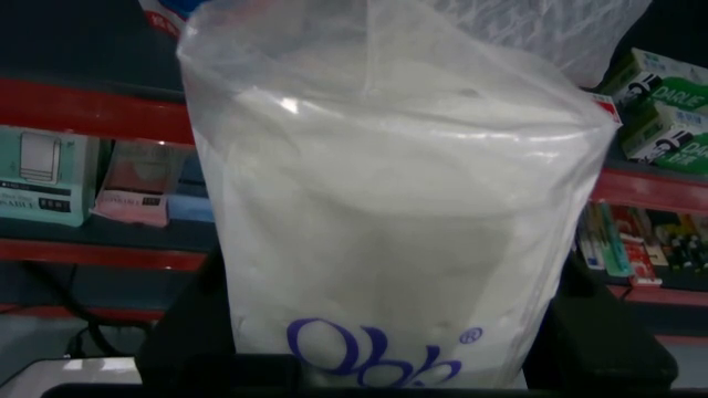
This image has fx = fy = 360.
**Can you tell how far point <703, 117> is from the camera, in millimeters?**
354

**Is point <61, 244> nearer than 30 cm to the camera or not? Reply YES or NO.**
NO

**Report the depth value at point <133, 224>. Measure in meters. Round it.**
0.64

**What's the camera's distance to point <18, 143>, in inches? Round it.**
23

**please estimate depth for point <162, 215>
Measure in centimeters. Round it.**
64

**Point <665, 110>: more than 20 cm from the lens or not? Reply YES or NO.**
YES

